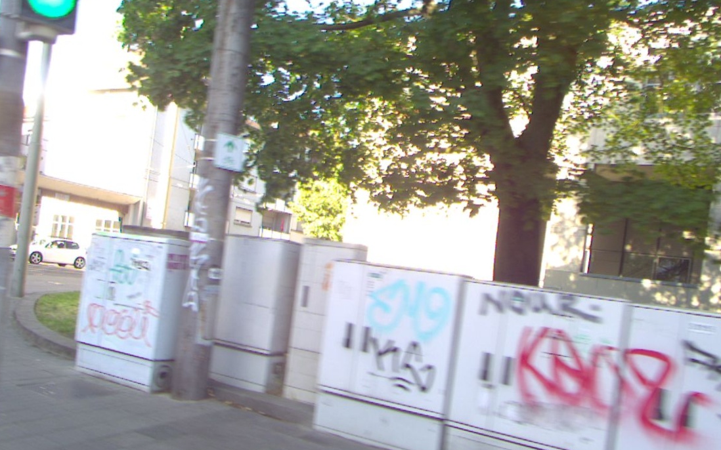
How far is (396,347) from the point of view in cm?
504

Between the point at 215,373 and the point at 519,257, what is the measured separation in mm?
4727

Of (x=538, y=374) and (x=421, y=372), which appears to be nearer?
(x=538, y=374)

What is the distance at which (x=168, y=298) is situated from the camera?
6047 millimetres

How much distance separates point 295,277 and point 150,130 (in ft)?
141

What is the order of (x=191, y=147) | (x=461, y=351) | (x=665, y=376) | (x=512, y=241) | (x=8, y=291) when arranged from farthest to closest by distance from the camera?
(x=191, y=147) → (x=512, y=241) → (x=461, y=351) → (x=665, y=376) → (x=8, y=291)

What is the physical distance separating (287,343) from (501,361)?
241 centimetres

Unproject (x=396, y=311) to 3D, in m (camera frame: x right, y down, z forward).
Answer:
(0.29, 0.66, 5.09)

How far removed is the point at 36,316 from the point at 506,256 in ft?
23.6

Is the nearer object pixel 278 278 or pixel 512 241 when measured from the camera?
pixel 278 278

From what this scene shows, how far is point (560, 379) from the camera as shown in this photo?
440cm

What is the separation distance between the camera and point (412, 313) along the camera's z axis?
5009 millimetres

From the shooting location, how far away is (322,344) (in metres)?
5.85

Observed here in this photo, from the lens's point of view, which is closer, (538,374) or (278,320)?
(538,374)

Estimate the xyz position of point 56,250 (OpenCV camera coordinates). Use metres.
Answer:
(-16.08, 1.30, 33.86)

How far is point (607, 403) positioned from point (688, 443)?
51 cm

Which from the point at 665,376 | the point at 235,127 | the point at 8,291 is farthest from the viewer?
the point at 235,127

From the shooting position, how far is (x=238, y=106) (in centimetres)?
599

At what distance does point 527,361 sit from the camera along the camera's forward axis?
4537 mm

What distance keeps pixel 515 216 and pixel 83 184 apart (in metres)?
37.6

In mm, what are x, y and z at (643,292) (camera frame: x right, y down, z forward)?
(9826, 2305, 22670)

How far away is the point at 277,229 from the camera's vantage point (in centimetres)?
6061

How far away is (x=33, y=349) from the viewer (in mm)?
7577
